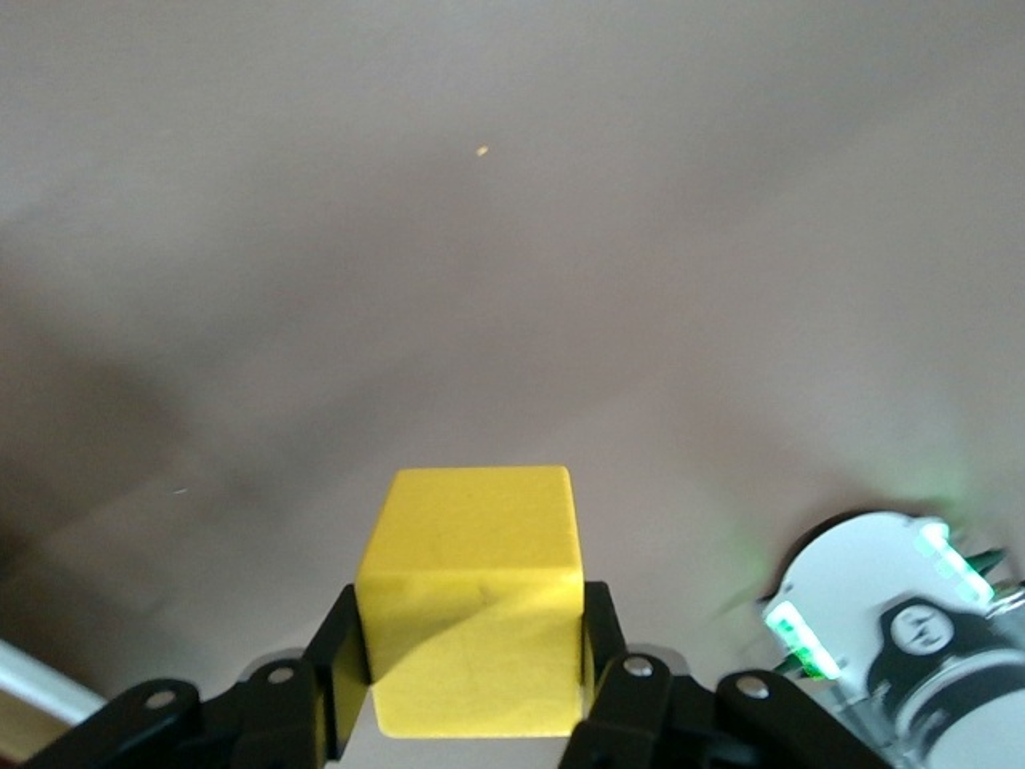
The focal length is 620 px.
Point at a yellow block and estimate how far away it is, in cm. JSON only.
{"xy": [471, 569], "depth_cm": 13.1}
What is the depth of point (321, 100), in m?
0.330
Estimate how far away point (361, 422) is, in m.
0.429
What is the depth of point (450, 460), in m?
0.457
